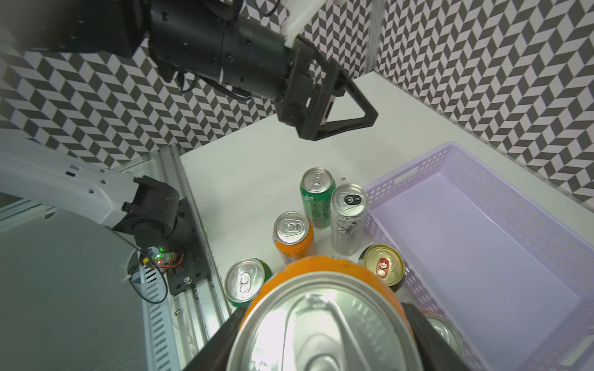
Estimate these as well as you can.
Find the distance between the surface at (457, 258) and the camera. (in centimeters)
38.7 cm

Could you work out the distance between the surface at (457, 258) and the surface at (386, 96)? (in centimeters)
49.8 cm

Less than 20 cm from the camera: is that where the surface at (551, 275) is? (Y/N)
N

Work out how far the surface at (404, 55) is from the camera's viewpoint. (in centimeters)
63.5 cm

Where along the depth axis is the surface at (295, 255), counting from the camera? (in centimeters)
31.8 cm

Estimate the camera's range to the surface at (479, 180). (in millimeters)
401 mm

